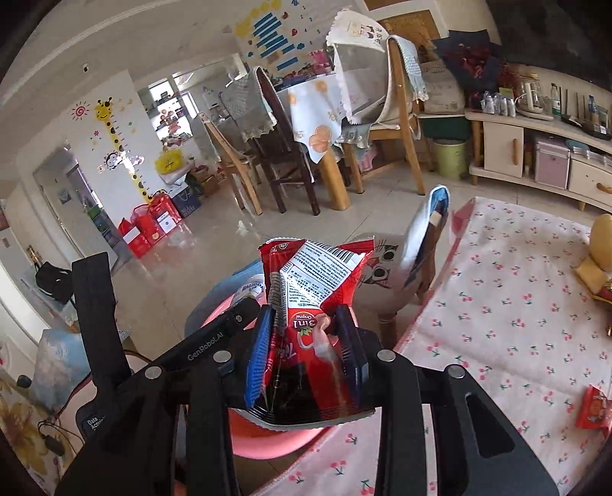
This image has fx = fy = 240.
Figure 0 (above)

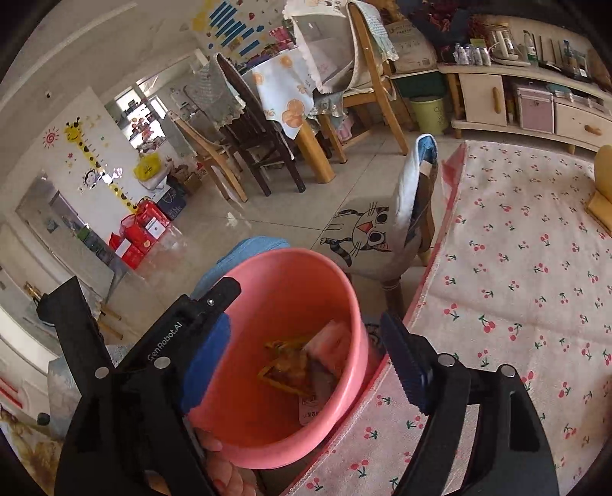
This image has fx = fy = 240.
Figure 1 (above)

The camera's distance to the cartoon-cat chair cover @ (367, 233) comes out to 55.1 cm.
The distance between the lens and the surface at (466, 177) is 26.4 cm.
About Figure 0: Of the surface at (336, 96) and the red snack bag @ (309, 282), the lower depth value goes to the red snack bag @ (309, 282).
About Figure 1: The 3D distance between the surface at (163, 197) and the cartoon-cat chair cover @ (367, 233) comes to 274.6 cm.
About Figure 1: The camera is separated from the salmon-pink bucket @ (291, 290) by 28.8 cm.
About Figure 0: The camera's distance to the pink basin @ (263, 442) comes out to 14.4 cm.
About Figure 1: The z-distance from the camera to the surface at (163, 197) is 243.2 cm.
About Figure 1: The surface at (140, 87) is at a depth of 247.8 cm.
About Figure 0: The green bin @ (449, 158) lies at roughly 113.8 cm from the camera.
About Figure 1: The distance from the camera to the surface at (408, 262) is 44.8 cm.
